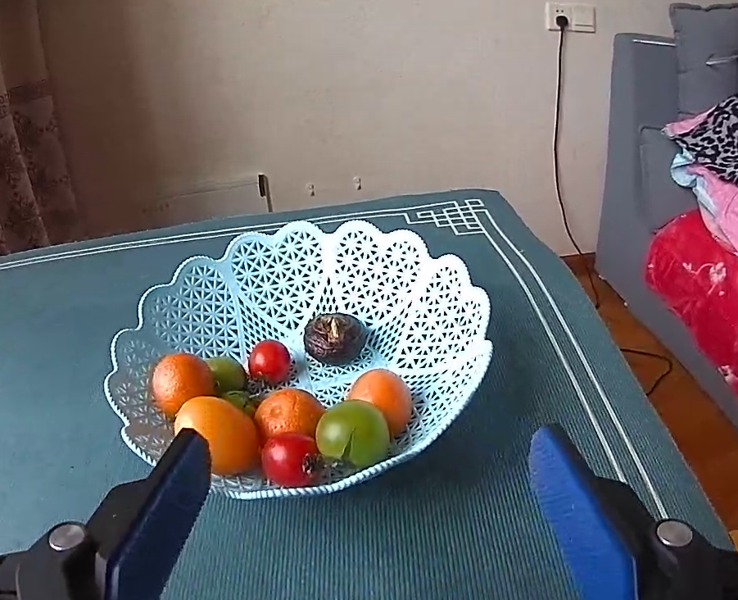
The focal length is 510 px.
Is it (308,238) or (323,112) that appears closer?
(308,238)

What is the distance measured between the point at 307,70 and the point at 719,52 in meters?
1.269

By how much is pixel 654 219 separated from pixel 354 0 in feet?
3.630

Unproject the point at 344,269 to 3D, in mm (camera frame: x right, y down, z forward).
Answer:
(-17, -22, 358)

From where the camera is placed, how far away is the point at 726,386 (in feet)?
3.606

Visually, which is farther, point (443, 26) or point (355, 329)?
point (443, 26)

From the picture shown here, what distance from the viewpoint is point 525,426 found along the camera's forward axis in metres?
0.276

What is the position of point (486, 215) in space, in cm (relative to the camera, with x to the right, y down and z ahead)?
(12.0, -8.7, 50.2)

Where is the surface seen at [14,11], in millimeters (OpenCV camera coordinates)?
(-956, -777, 938)

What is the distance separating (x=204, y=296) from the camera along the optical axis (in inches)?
13.36

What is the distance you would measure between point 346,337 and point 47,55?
1.430 m

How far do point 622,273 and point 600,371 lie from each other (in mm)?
1463

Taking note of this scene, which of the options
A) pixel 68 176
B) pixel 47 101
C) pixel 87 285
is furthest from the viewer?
pixel 68 176

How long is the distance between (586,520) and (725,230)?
137.9 cm

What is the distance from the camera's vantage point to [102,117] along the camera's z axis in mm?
1266

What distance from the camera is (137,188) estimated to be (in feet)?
4.598

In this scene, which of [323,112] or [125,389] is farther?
[323,112]

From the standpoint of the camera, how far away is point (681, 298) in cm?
124.3

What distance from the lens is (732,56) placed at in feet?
3.737

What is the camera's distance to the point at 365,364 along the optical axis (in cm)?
32.1

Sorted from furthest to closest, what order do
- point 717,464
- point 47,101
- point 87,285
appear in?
point 47,101 → point 717,464 → point 87,285

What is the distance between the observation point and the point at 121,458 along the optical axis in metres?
0.271

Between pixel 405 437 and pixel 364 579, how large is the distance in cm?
7.8
